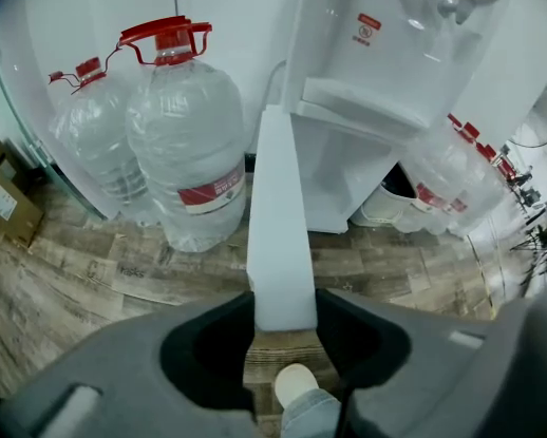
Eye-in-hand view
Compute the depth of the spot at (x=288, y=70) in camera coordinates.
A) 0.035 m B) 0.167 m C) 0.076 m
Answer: B
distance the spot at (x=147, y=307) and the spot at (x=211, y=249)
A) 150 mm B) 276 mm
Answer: B
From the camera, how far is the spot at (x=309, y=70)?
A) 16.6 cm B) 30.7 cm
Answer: A
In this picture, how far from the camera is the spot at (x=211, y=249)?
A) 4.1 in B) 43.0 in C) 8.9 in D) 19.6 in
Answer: D
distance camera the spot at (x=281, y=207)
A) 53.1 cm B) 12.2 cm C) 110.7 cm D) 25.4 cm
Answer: B
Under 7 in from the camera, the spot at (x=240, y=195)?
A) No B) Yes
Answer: A
